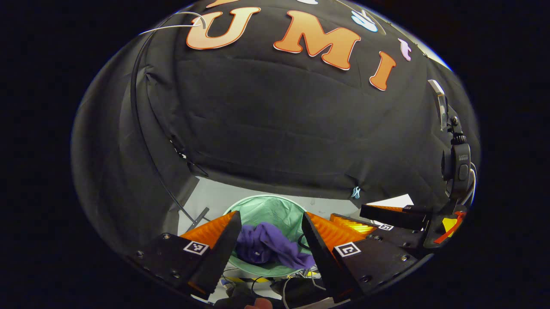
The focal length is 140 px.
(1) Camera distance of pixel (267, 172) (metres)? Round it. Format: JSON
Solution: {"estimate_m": 0.94}
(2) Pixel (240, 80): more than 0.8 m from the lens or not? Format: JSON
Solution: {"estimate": false}
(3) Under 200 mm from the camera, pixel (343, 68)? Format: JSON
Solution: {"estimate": false}
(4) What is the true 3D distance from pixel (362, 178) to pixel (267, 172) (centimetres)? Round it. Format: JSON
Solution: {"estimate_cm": 67}
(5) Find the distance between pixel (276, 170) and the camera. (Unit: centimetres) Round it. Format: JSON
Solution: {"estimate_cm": 92}
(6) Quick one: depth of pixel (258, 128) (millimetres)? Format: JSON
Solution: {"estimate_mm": 680}
